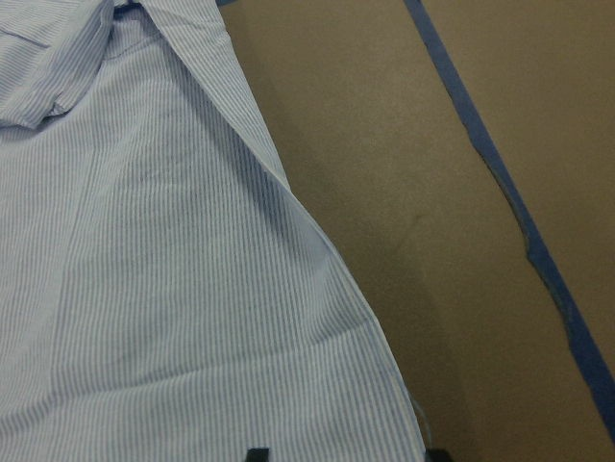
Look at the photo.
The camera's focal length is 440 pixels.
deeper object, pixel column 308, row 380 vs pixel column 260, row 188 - Pixel column 260, row 188
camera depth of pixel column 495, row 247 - 0.201 metres
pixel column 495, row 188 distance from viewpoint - 0.214 metres
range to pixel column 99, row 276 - 0.236 metres
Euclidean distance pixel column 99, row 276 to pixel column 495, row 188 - 0.207 metres
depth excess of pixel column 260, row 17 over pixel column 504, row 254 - 0.114 metres
